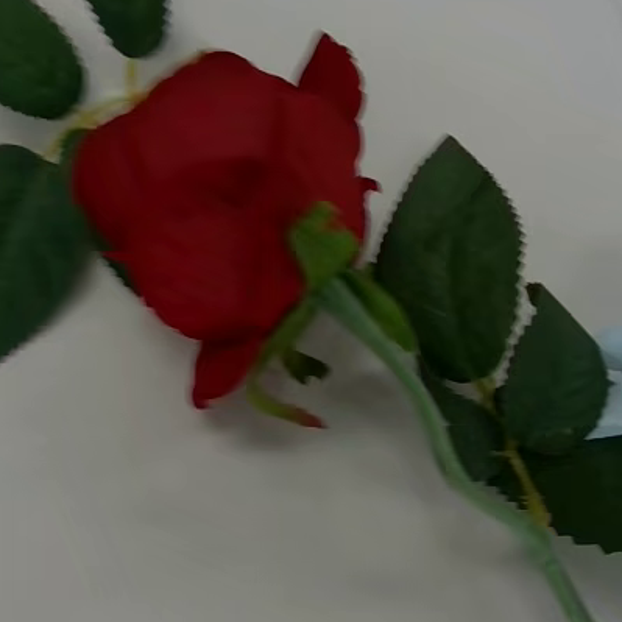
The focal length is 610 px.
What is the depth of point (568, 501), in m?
0.163
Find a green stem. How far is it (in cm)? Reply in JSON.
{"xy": [335, 298], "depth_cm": 15.5}
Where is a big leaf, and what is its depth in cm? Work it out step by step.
Position in the image: (13, 236)
Opposite edges: (17, 147), (17, 346)
Span in pixels = 346 - 147 = 199 px
Physical span ≈ 6.1 cm
Depth = focal length * physical span / span in pixels = 610 * 6.1 / 199 = 18.7 cm
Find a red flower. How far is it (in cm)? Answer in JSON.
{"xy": [203, 194], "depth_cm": 12.9}
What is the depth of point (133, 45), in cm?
20.1
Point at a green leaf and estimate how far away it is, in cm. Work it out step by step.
Position in the image: (454, 253)
Opposite edges: (408, 184), (506, 342)
Span in pixels = sqrt((506 - 408)^2 + (342 - 184)^2) = 186 px
Physical span ≈ 5.4 cm
Depth = focal length * physical span / span in pixels = 610 * 5.4 / 186 = 17.7 cm
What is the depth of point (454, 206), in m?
0.173
